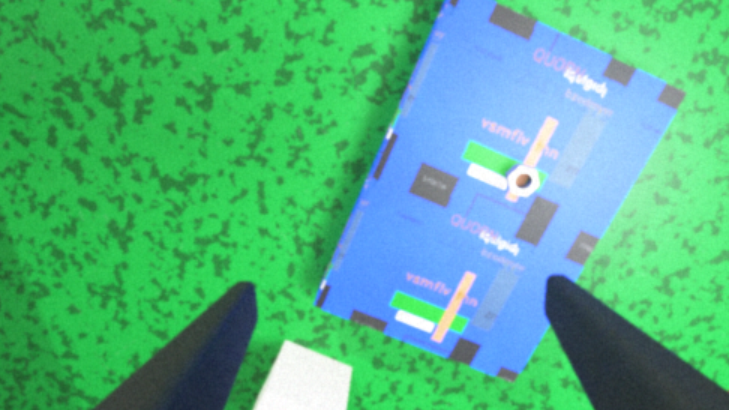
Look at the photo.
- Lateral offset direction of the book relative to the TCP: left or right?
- Right!
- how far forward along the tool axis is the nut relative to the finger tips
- Looks like 121 millimetres.
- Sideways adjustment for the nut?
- Looks like 79 millimetres to the right.
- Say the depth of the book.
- 274 millimetres.
